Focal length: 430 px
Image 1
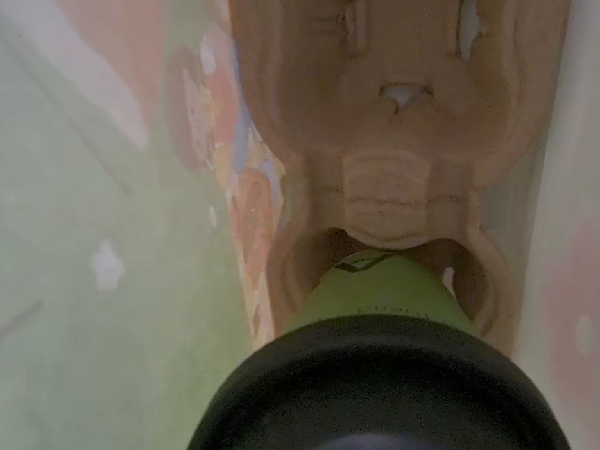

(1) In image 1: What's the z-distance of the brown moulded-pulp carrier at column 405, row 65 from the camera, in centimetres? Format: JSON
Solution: {"result_cm": 14.0}
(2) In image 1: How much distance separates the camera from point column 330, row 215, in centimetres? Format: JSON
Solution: {"result_cm": 14.2}
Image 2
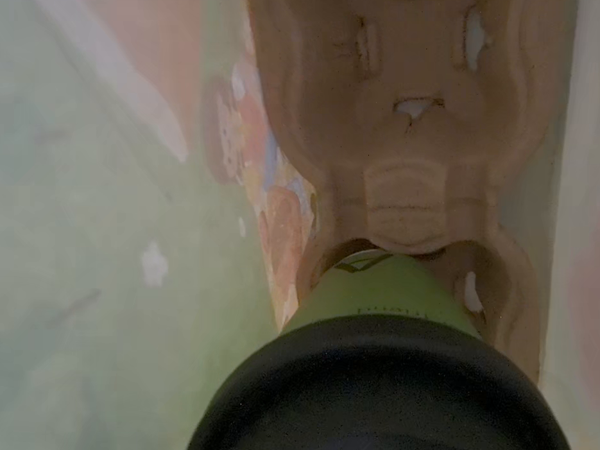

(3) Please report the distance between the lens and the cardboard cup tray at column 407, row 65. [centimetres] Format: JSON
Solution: {"result_cm": 14.9}
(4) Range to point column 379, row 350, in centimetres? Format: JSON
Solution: {"result_cm": 7.5}
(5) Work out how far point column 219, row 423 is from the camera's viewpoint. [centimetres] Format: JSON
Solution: {"result_cm": 8.1}
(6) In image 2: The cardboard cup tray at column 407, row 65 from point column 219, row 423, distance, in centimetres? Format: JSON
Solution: {"result_cm": 12.1}
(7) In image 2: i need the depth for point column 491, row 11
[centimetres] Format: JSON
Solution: {"result_cm": 13.7}
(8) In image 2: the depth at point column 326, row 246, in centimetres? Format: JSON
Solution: {"result_cm": 15.0}
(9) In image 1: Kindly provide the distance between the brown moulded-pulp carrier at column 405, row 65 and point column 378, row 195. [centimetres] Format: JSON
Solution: {"result_cm": 4.0}
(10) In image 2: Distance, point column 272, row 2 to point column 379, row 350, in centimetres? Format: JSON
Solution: {"result_cm": 11.4}
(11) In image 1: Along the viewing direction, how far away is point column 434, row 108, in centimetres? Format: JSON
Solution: {"result_cm": 13.7}
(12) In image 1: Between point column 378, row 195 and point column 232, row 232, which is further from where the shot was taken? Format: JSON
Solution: {"result": "point column 232, row 232"}
